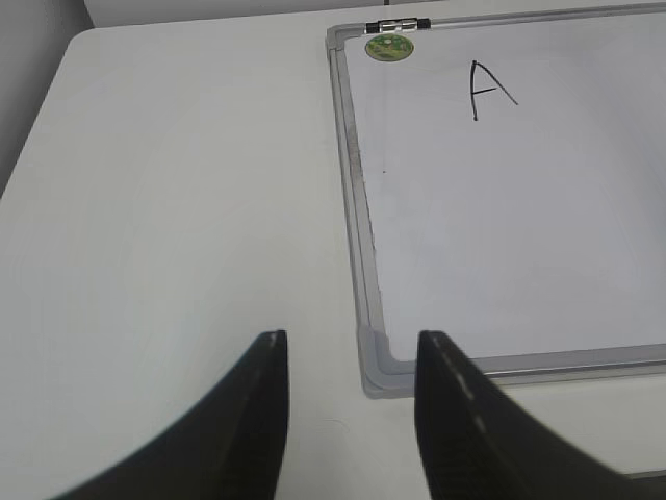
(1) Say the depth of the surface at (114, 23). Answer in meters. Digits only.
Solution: 0.697
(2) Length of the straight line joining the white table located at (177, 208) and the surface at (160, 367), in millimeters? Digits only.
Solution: 151
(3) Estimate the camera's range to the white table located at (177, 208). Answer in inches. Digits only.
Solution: 18.1
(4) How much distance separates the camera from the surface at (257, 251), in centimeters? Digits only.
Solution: 42.6
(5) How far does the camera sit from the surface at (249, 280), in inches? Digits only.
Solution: 16.1
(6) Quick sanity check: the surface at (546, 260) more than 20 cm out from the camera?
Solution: Yes.
